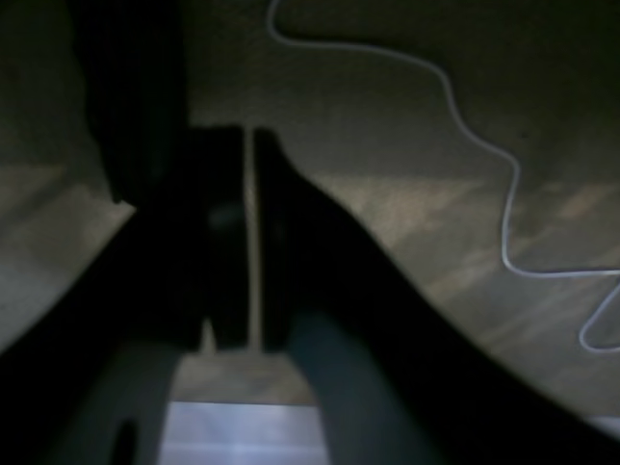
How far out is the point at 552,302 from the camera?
33.89 inches

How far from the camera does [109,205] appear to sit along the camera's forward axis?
2.200 feet

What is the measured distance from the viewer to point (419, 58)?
0.572 meters

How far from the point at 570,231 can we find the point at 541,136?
0.572 feet

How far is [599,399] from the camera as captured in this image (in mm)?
1058

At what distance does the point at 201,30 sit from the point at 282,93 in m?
0.111

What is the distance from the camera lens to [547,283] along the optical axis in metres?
0.829

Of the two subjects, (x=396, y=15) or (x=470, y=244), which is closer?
(x=396, y=15)

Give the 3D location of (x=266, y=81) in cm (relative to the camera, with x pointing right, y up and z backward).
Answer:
(-4.8, 16.4, -56.3)

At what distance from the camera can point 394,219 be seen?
713mm

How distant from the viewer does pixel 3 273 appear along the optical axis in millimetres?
718

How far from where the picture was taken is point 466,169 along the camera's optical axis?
0.676 meters

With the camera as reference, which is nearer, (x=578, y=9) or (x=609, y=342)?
(x=578, y=9)

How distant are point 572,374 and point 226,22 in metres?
0.852

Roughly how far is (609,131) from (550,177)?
0.268 ft

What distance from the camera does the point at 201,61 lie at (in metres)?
0.538

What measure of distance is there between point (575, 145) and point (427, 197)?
181 mm

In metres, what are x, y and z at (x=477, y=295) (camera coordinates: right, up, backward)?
(0.246, -0.092, -0.827)

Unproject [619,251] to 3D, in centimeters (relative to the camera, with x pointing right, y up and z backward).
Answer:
(43.2, -2.6, -80.4)

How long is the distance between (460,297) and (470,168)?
0.761 feet
